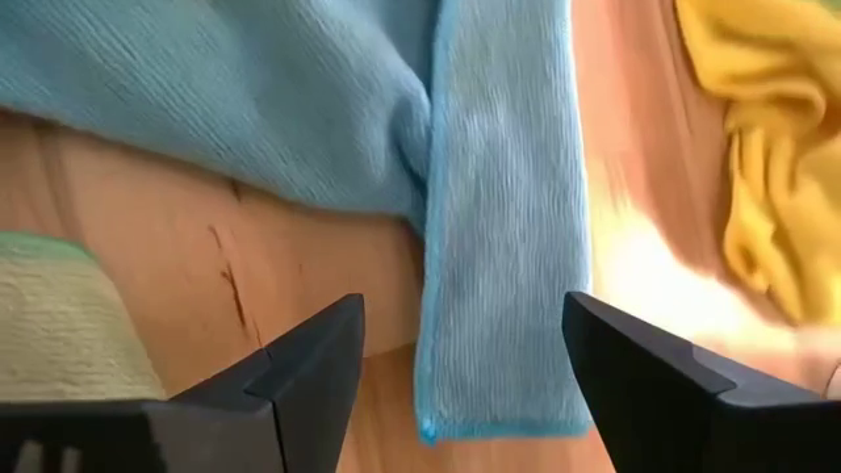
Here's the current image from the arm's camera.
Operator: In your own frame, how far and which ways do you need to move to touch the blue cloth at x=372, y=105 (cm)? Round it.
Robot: Looks like 3 centimetres to the left, 5 centimetres up and 3 centimetres forward.
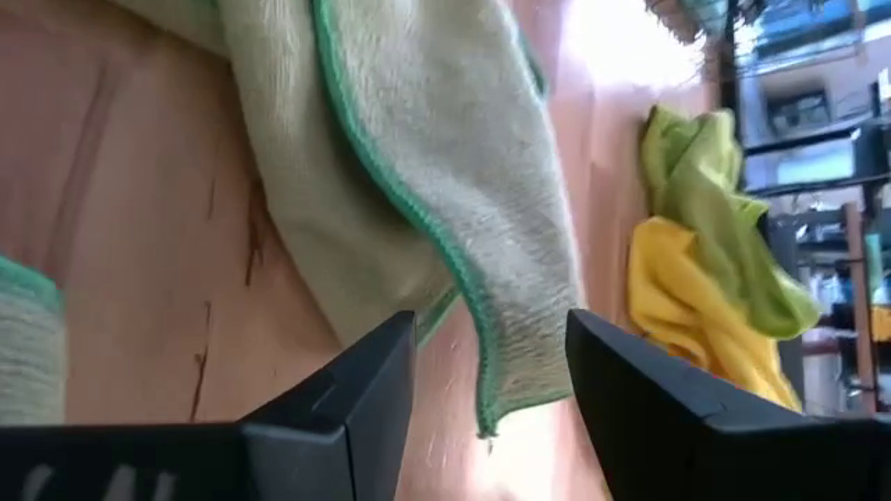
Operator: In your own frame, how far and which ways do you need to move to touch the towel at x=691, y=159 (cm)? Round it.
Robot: Looks like 16 centimetres to the right, 0 centimetres up and 23 centimetres forward.
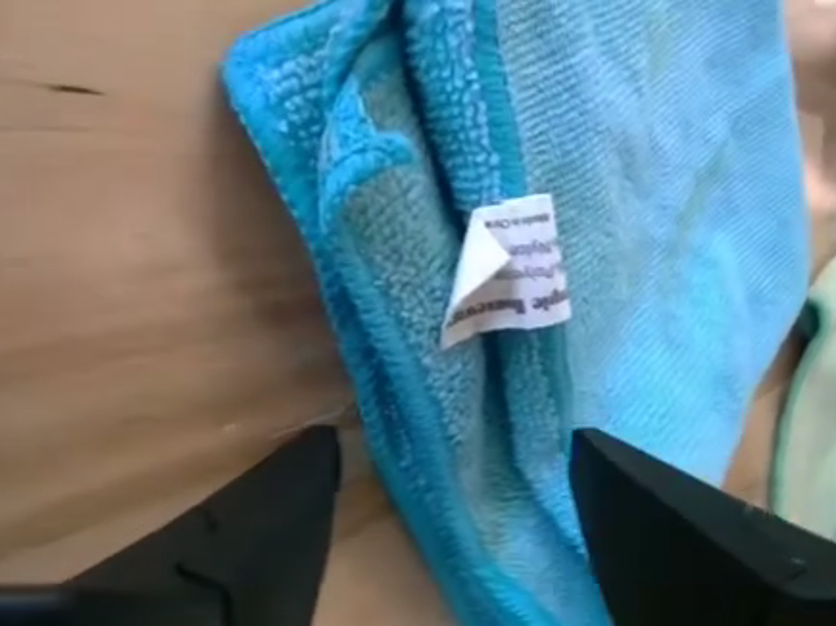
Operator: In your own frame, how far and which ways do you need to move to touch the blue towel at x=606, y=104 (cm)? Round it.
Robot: Looks like 4 centimetres to the right, 6 centimetres up and 7 centimetres forward.
